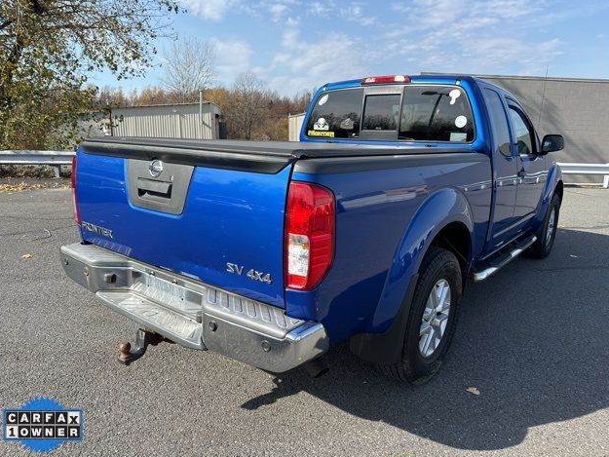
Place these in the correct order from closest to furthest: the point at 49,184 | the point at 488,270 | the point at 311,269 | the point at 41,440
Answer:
the point at 311,269 → the point at 41,440 → the point at 488,270 → the point at 49,184

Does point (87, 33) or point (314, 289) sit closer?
point (314, 289)

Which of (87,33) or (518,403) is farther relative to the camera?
(87,33)

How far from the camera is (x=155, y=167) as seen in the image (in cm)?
243

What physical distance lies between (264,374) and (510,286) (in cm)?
316

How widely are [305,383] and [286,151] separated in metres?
1.67

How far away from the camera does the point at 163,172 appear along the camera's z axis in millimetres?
2384

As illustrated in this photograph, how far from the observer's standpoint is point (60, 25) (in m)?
12.3

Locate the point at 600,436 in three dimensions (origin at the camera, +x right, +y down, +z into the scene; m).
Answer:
(1.69, 1.19, 2.44)

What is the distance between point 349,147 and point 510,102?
254cm

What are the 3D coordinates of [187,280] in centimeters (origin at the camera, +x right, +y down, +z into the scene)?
(-66, 29, 242)

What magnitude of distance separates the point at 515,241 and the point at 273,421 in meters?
3.76

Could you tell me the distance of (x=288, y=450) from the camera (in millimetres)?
2288

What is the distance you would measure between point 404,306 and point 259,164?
3.89 ft

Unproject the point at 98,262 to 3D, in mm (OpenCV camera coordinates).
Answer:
(-1310, 218, 2740)

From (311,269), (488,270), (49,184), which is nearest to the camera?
(311,269)

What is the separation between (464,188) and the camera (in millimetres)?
3008

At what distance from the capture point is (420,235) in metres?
2.48

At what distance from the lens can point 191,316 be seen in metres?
2.35

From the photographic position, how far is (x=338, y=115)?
4.61 m

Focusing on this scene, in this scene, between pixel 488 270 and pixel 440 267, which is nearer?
pixel 440 267

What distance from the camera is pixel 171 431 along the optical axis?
240cm

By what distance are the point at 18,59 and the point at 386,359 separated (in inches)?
540
